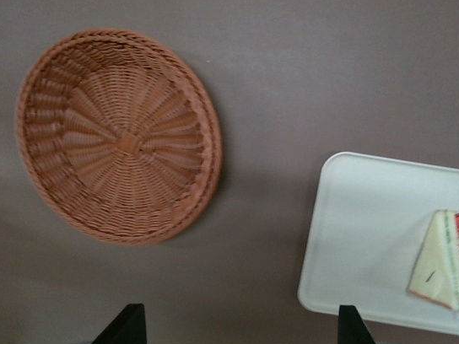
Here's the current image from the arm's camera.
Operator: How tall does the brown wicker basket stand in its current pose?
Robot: 2.3 inches.
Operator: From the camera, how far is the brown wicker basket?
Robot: 19.1 inches.
